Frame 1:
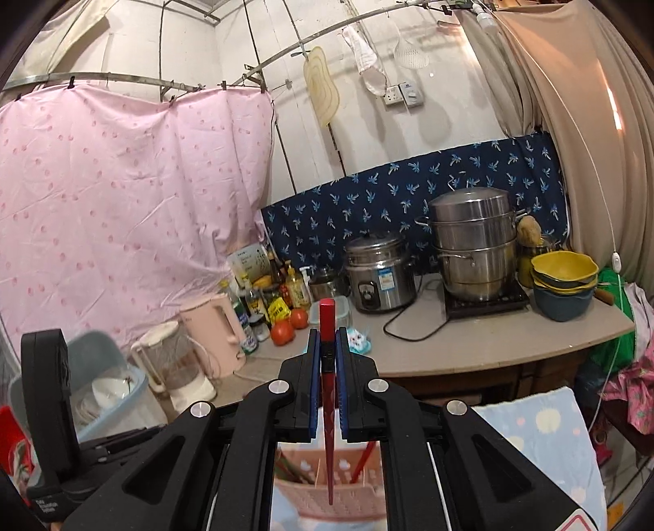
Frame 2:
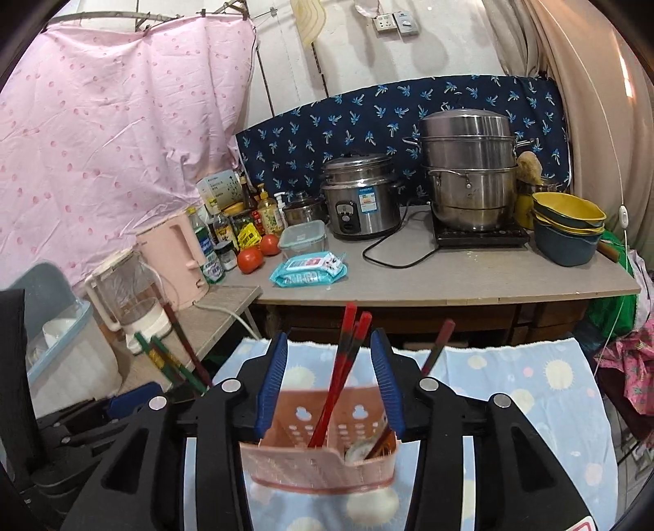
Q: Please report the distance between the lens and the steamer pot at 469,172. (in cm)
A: It's roughly 51 cm from the lens.
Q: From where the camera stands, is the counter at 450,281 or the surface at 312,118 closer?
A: That would be the counter at 450,281.
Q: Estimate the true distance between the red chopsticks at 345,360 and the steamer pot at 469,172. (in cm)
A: About 56 cm, straight-line.
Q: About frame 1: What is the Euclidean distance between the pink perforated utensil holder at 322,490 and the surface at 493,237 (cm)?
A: Roughly 70 cm.
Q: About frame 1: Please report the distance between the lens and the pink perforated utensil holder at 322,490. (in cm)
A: 22 cm.
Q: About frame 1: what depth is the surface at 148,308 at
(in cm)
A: Around 67 cm.
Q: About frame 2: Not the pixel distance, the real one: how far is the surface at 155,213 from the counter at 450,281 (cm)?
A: Looks like 91 cm.
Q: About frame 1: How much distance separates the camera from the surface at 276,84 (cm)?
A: 109 cm from the camera.
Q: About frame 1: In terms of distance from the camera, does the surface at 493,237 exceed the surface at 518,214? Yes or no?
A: No
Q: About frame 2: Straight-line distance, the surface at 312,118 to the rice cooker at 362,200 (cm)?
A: 48 cm
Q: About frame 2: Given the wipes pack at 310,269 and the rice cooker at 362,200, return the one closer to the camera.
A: The wipes pack is the nearer one.
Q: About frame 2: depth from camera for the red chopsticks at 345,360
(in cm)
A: Close to 19 cm.
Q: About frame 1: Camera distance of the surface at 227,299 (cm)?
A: Maybe 68 cm.
